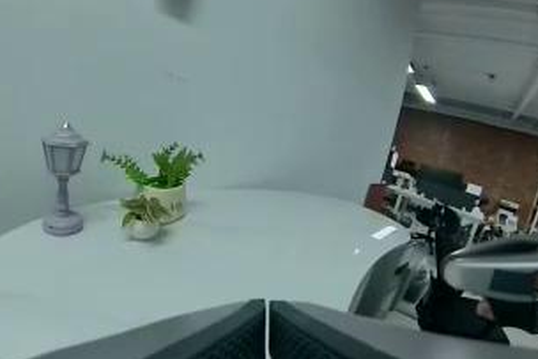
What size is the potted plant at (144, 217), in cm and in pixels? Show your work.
Actual span ~ 8.2 cm
Edge pixels: (143, 194), (146, 239)
Span in the image = sqrt((146 - 143)**2 + (239 - 194)**2) = 45 px
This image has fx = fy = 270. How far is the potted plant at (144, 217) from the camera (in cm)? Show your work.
Depth = focal length * actual span / span in the image = 270 * 8.2 / 45 = 49.2 cm
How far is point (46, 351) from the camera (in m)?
0.20
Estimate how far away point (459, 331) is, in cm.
127.1
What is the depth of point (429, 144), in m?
4.85
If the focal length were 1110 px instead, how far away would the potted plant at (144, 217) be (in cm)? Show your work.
Depth = focal length * actual span / span in the image = 1110 * 8.2 / 45 = 202.3 cm
